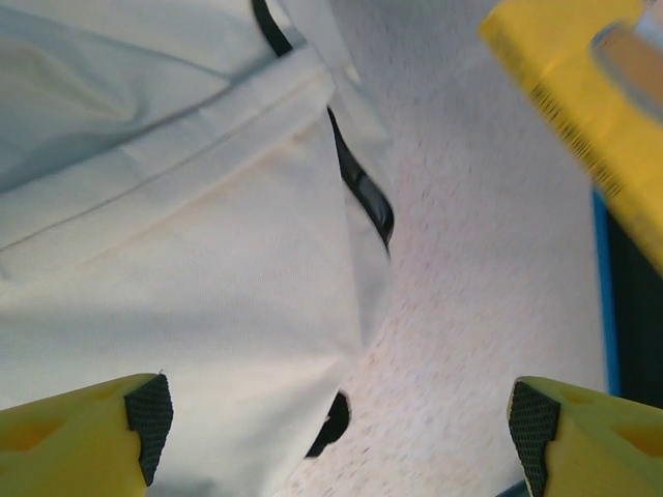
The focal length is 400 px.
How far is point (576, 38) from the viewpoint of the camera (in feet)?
0.587

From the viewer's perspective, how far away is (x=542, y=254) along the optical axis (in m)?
0.530

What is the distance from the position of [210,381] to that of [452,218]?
0.307 meters

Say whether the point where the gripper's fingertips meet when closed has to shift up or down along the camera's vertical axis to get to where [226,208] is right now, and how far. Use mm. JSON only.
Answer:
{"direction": "up", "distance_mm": 55}

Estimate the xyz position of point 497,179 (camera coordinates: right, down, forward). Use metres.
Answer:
(0.199, -0.082, 0.482)

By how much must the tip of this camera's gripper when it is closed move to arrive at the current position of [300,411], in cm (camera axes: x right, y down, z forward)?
(-1.8, 5.8, 13.4)

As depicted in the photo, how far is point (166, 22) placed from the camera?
196 mm

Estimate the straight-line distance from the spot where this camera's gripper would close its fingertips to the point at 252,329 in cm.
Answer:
13.1

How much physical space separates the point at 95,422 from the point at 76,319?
13.7 centimetres

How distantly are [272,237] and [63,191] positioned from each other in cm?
10.2

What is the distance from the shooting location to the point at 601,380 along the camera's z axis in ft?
1.983

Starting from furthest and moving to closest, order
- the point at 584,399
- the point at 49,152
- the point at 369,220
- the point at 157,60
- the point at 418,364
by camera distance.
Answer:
the point at 418,364 → the point at 369,220 → the point at 157,60 → the point at 49,152 → the point at 584,399

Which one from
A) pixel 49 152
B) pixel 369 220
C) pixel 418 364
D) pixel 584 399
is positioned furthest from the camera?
pixel 418 364

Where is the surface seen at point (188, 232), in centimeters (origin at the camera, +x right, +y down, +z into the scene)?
(-7.2, -0.8, 20.1)

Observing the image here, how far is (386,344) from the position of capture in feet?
1.178

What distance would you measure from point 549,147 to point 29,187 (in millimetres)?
601

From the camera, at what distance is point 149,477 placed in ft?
0.284

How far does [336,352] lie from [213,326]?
7.3 cm

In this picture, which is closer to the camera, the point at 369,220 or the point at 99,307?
the point at 99,307

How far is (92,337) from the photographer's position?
18.5cm

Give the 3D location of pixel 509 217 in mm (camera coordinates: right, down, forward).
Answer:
(217, -37, 490)

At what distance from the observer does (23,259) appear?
0.545 ft

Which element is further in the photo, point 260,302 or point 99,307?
point 260,302

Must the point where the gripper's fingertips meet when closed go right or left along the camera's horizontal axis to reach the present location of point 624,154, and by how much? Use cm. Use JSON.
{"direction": "right", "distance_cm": 12.3}

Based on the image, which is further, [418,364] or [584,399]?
[418,364]

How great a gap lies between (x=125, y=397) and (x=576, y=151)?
0.636 feet

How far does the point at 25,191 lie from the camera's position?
0.159 m
